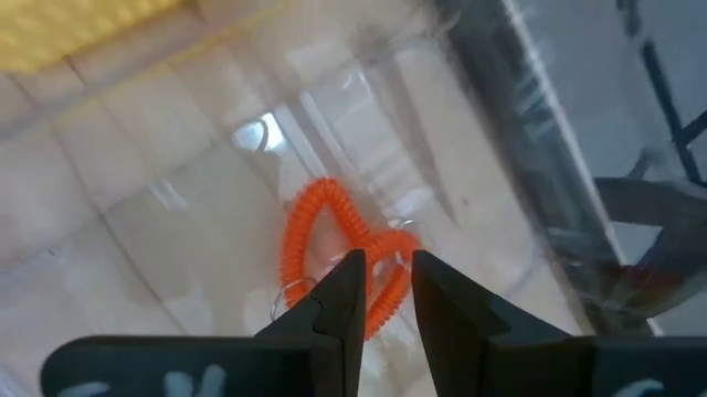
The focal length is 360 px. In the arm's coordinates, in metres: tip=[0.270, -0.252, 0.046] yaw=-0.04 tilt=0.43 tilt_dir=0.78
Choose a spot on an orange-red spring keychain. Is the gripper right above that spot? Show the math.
Orange-red spring keychain: at (389, 243)
Spot straight below the gripper: (346, 236)
Offset right in the image ≈ 0.019 m
Offset up in the image ≈ -0.003 m
Image right, in the arm's axes = (cos(yaw), sin(yaw)) = (cos(-0.04), sin(-0.04)) = (0.999, -0.040)
Image up, in the arm's axes = (-sin(yaw), cos(yaw)) = (0.040, 0.999)
Move = offset right × image right + offset up × image up = 0.019 × (0.999, -0.040) + (-0.003) × (0.040, 0.999) = (0.019, -0.004) m
Target = tip + move = (0.270, -0.252) + (0.019, -0.004) = (0.289, -0.256) m
Length of the move = √(0.019² + (-0.004)²) = 0.019 m
Lined up (within 0.02 m)? 0.019 < 0.02, so yes
